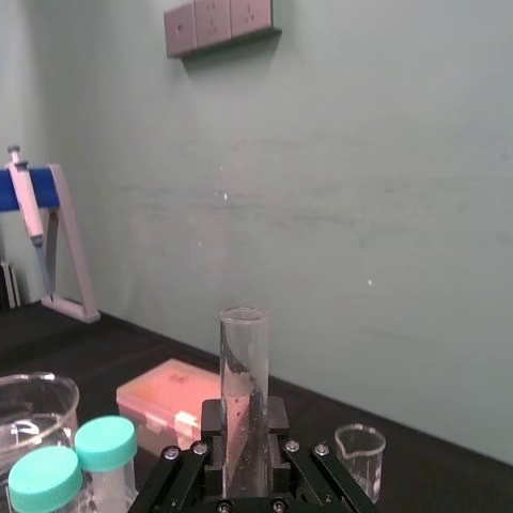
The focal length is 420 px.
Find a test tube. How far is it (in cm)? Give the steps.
Position in the image: (243, 435)
Edges: (221, 403), (266, 402)
Span in the image = sqrt((266 - 221)^2 + (403 - 402)^2) = 45 px
Real span: about 1.6 cm
Distance from the camera = focal length * real span / span in the image = 420 * 1.6 / 45 = 14.9 cm
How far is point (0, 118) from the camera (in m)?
1.536
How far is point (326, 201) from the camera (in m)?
0.747
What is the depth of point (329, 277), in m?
0.775
